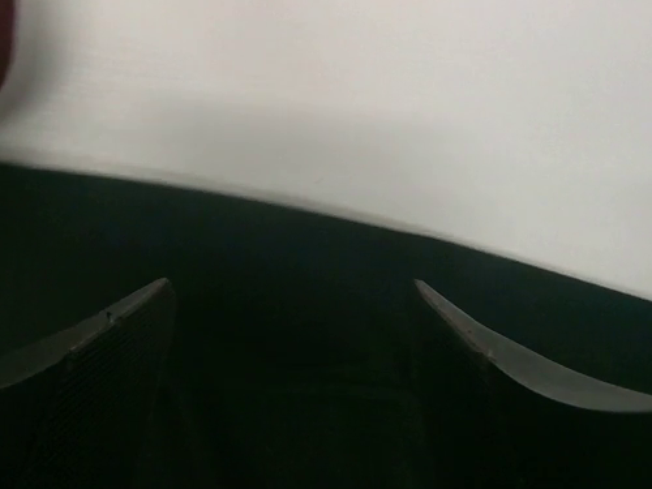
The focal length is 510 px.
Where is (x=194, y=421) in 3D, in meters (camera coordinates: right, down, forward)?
(-0.063, 0.085, 0.245)

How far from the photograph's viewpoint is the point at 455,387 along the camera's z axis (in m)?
0.10

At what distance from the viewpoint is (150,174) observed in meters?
0.23

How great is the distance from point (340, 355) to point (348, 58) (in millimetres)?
152

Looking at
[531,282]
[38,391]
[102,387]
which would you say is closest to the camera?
[38,391]

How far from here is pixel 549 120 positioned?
298mm

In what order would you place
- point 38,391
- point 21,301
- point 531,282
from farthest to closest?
point 531,282
point 21,301
point 38,391

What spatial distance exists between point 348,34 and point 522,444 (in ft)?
0.75

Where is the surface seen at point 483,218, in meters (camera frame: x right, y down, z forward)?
(0.088, -0.015, 0.290)

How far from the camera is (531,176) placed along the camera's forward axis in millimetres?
298

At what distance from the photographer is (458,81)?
0.28m

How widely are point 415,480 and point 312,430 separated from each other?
0.07m

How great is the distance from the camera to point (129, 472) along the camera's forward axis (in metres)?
0.12

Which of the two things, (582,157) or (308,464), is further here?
(582,157)

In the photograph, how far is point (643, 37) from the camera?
1.032 ft

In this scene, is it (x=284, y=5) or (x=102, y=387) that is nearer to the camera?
(x=102, y=387)

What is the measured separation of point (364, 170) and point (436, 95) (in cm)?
5.7

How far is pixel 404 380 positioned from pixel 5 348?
0.19 meters

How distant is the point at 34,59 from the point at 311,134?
128 millimetres

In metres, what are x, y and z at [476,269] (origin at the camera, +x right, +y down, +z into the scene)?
(0.083, 0.014, 0.286)

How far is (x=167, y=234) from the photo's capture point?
23.7 centimetres

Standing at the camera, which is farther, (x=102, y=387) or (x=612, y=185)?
(x=612, y=185)

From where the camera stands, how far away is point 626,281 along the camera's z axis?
0.33 m
